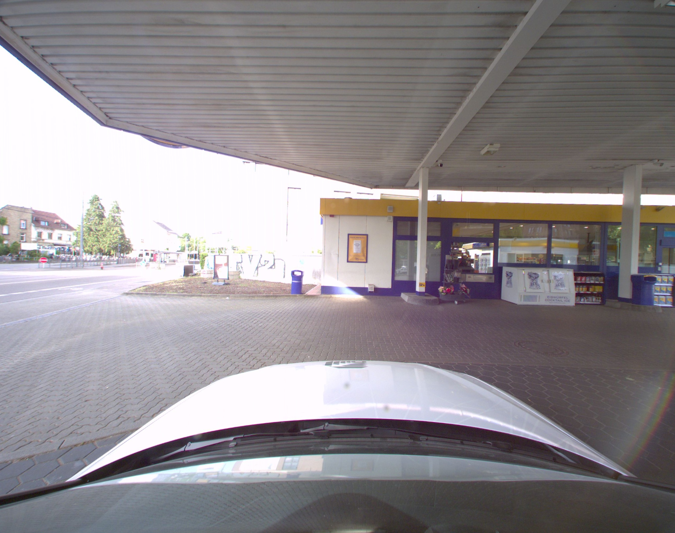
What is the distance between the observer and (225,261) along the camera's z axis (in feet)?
42.6

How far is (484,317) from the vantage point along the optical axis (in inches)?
255

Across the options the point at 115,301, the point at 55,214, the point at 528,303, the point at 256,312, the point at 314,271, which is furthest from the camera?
the point at 55,214

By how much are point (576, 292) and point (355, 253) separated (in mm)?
8036

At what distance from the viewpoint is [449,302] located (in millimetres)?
8346

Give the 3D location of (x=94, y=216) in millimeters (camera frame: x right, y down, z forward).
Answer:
(-61989, -11968, 63154)

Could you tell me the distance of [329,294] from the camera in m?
9.39

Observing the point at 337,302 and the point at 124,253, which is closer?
the point at 337,302

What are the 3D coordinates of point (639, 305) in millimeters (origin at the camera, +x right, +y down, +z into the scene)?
(9054, 1227, 7697)

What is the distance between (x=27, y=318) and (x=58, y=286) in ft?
32.6

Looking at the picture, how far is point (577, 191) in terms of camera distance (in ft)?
34.7

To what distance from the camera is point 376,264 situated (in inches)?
368

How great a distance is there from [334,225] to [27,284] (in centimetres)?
1860

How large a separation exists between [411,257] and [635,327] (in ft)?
19.1

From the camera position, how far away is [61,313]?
7485 mm

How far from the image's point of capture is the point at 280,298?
942 cm

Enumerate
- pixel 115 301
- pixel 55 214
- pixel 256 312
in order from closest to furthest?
1. pixel 256 312
2. pixel 115 301
3. pixel 55 214

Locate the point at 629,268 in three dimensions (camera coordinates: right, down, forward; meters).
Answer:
(9.33, 0.13, 8.22)

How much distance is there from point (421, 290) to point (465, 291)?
1371mm

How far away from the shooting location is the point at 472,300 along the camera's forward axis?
341 inches

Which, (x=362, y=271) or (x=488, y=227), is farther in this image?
(x=488, y=227)

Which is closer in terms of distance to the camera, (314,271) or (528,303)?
(528,303)

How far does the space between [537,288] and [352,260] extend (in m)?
6.15
